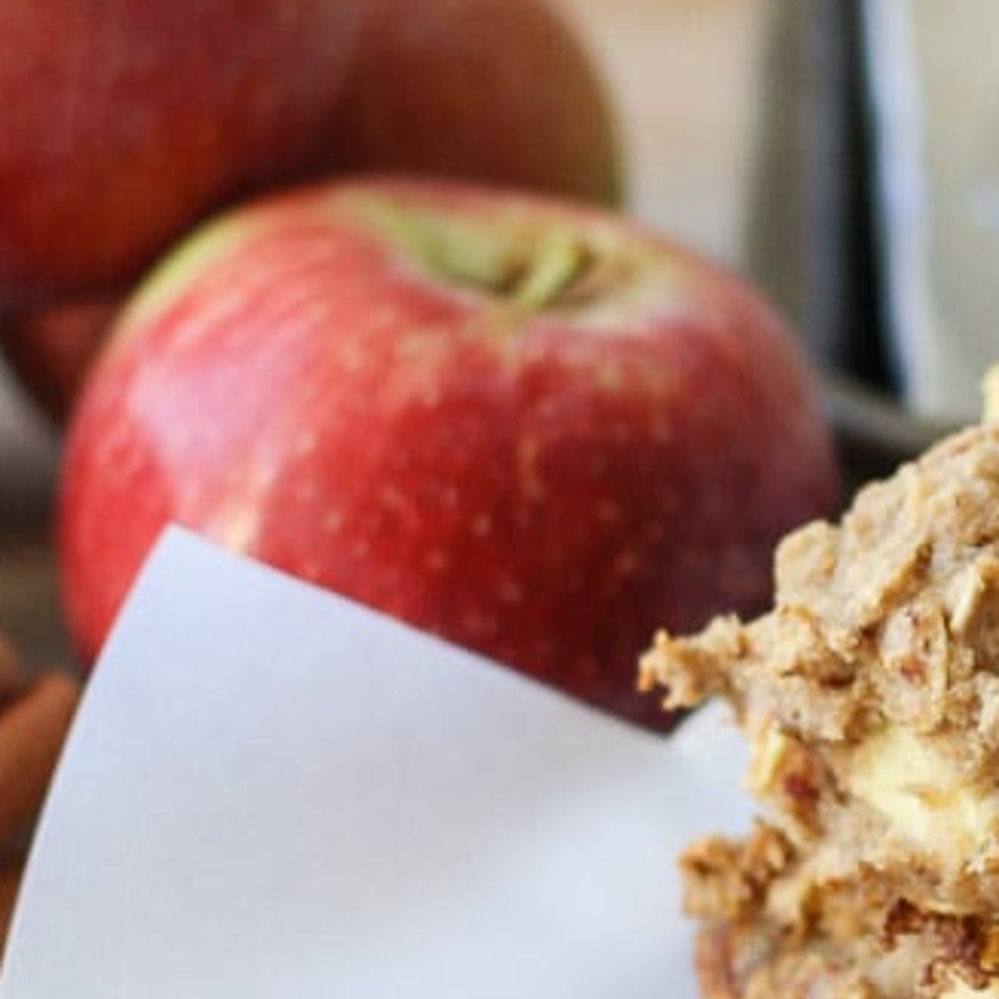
Query: Determine the length of the red apple at pixel (x=456, y=426). (in mm)
Result: about 75 mm
Query: camera to the red apple at pixel (x=456, y=426) distance pls
(in mm)
Result: about 537 mm
